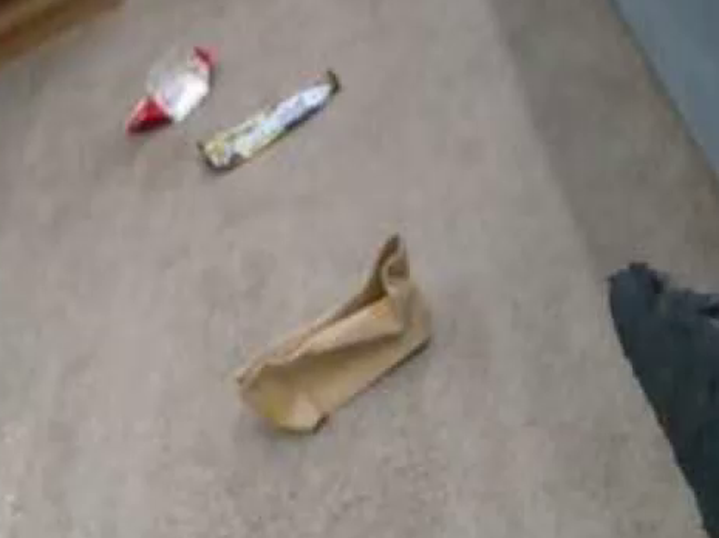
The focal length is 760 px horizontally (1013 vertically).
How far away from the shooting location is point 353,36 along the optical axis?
44.60 inches

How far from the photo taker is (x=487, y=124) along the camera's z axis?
35.55 inches

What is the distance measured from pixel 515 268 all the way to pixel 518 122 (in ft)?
0.602

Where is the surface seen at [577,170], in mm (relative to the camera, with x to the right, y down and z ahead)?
(214, -74, 809)

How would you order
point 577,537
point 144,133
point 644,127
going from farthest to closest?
point 144,133, point 644,127, point 577,537

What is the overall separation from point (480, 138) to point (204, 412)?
390 millimetres

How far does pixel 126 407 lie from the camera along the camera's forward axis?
79.2 cm

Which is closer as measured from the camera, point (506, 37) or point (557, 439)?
point (557, 439)

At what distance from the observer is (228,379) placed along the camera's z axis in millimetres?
770

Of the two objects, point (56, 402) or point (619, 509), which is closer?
point (619, 509)

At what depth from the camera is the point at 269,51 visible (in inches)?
47.01

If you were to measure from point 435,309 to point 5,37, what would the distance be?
4.131 ft

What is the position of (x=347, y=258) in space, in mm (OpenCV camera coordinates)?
(-17, -8, 830)

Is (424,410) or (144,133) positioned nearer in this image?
(424,410)

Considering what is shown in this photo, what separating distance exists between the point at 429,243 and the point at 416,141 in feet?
0.495

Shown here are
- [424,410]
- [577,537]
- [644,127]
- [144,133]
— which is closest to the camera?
[577,537]

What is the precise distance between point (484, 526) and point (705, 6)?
13.66 inches

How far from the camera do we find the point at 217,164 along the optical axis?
3.379ft

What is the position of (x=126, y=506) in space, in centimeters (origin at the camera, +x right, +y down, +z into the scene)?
(-22.8, 17.4, 70.6)

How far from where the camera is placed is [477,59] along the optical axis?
99.1 centimetres

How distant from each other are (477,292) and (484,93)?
26.2 centimetres

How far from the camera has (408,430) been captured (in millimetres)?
669

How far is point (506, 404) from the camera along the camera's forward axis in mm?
657
